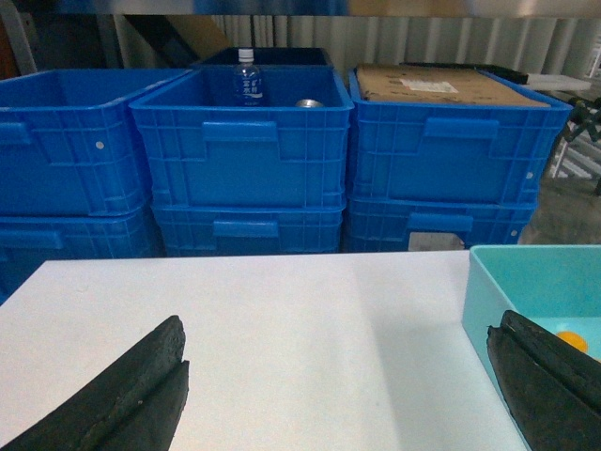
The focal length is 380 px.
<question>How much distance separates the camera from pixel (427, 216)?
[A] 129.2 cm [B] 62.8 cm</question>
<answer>B</answer>
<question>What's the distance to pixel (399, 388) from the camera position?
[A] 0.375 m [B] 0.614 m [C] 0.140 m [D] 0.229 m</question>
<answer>A</answer>
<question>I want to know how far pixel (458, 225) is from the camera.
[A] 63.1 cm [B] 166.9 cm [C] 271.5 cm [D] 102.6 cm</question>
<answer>A</answer>
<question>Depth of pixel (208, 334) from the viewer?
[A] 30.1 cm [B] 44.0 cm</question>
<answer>B</answer>
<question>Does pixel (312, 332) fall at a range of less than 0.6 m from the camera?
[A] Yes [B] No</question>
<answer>A</answer>
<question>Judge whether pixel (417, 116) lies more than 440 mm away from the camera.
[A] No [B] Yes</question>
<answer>B</answer>
